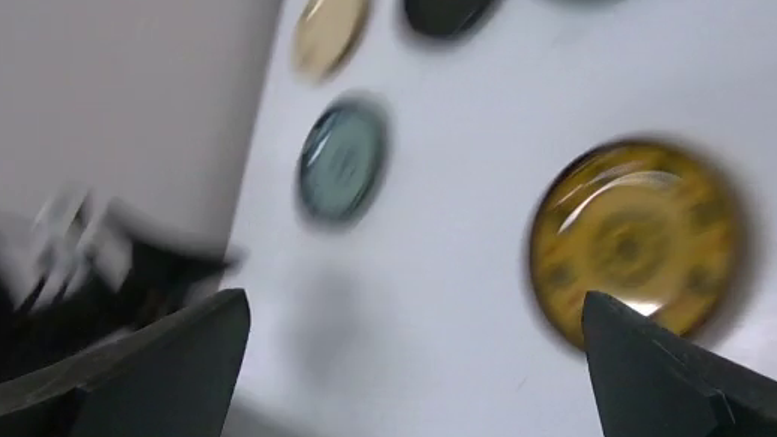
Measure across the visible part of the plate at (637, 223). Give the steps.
Real size ≈ 14.6 cm
Edges: (528, 254), (740, 226)
Size in the image = √((740 − 528)² + (254 − 226)²) = 214 px
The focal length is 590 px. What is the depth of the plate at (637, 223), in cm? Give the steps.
Distance = focal length × real size / size in the image = 590 × 14.6 / 214 = 40.3 cm
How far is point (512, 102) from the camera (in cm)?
49.7
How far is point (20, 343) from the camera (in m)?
0.444
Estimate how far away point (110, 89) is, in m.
0.795
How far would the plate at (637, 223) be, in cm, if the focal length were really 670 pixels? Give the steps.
Distance = focal length × real size / size in the image = 670 × 14.6 / 214 = 45.7 cm
